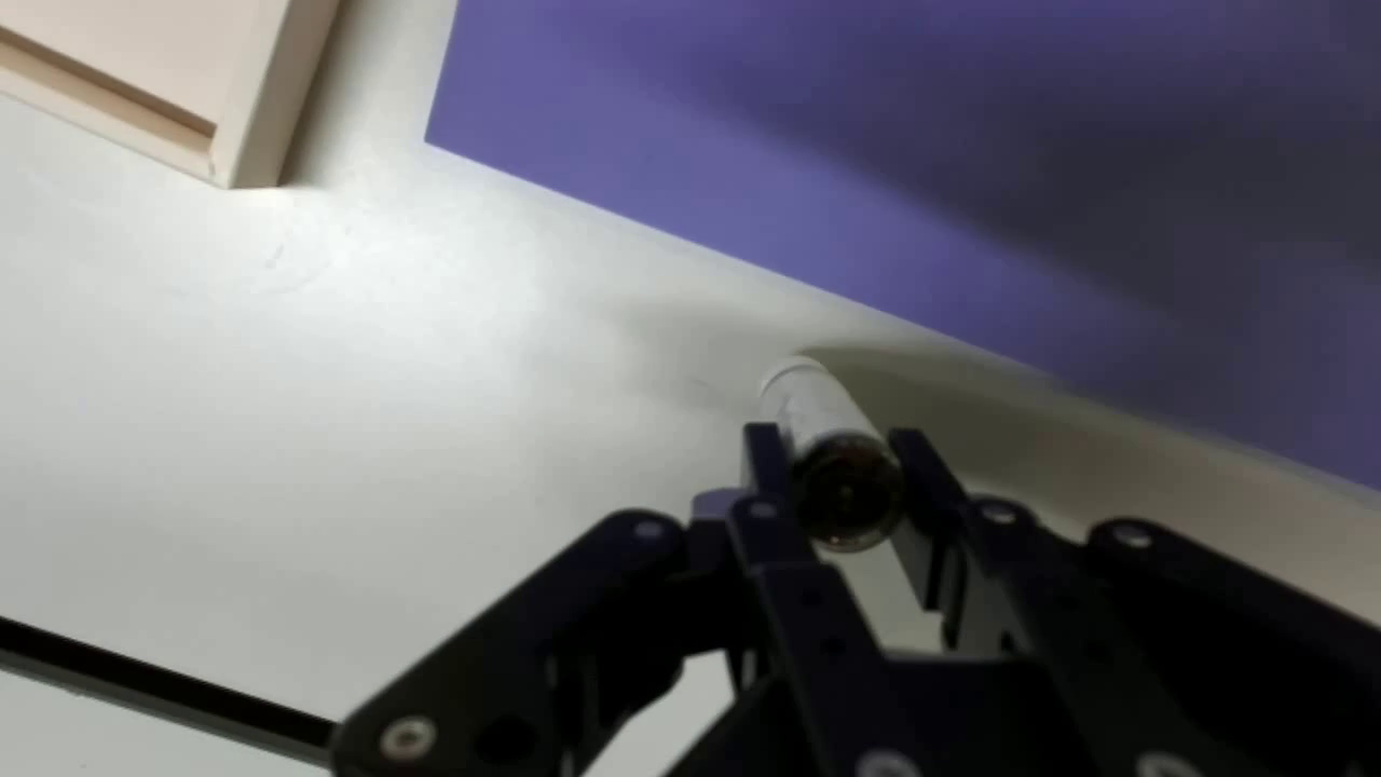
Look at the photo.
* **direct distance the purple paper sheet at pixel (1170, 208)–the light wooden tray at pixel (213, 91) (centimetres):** 26.5
